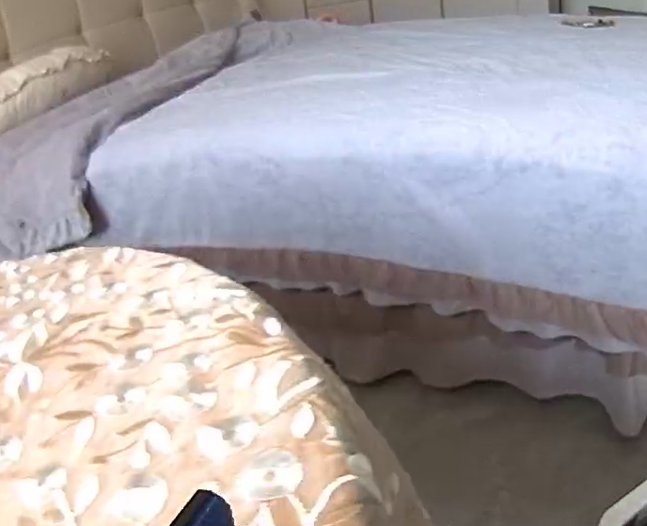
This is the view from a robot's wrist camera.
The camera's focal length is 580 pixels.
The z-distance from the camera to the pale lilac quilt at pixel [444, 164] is 77 cm.
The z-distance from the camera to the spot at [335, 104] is 96 cm.
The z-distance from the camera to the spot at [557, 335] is 76 cm.
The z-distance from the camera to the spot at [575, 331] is 73 cm.
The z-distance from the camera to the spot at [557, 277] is 73 cm.
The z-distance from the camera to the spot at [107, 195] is 113 cm.
